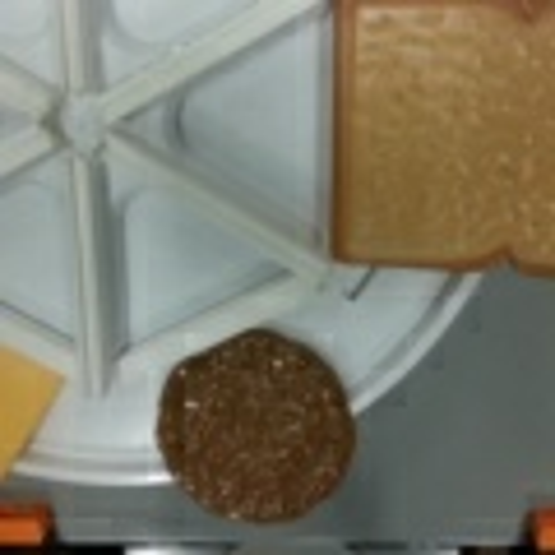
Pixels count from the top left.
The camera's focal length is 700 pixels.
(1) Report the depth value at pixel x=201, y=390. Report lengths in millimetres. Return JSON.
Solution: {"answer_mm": 253}
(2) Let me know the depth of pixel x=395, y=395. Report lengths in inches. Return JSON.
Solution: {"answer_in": 14.1}
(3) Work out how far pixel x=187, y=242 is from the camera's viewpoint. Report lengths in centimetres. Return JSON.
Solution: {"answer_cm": 23.8}
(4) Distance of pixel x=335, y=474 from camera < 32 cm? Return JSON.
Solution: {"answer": true}
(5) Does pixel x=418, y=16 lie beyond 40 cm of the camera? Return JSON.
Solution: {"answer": false}
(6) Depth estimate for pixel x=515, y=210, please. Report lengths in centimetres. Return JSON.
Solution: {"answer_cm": 20.9}
